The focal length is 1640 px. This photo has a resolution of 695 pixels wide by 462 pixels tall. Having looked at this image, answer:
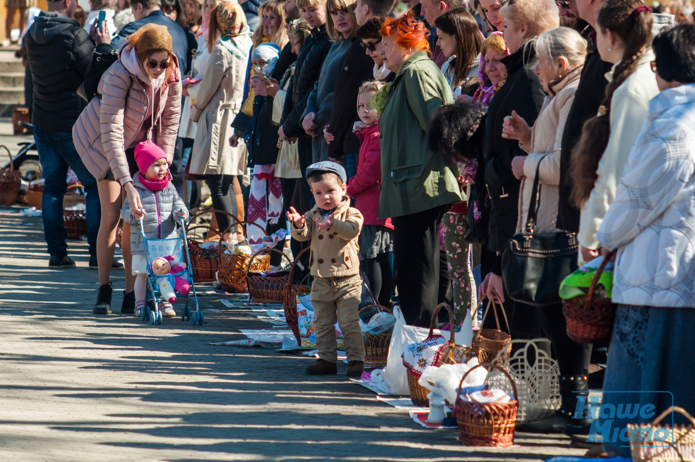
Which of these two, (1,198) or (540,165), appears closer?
(540,165)

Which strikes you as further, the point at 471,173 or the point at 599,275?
the point at 471,173

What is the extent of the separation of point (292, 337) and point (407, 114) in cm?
241

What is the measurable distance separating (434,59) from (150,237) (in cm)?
268

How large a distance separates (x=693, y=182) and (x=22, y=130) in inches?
1330

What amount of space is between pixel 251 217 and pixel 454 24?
246 inches

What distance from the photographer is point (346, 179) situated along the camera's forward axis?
35.3 ft

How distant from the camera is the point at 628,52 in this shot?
6.68 metres

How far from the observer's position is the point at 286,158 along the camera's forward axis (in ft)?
50.6

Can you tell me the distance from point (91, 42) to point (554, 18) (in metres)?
8.57

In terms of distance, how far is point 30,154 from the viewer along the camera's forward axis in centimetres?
2559

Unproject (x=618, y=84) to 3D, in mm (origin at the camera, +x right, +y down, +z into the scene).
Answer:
(1090, -588, 6602)

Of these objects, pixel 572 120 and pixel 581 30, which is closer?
pixel 572 120

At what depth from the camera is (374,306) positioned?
10.8 meters

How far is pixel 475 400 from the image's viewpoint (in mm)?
7473

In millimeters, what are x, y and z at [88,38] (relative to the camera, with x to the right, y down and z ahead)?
(-2618, -1949, 16594)

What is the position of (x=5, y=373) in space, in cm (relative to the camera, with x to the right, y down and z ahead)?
(-206, 86, 987)

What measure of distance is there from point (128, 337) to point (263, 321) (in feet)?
5.40

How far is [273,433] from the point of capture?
786 cm

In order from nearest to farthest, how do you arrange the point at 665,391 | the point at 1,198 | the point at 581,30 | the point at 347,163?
the point at 665,391 < the point at 581,30 < the point at 347,163 < the point at 1,198

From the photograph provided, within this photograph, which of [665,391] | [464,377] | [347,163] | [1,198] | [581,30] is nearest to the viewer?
[665,391]

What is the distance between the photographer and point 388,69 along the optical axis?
1096cm

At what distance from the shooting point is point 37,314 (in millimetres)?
13086
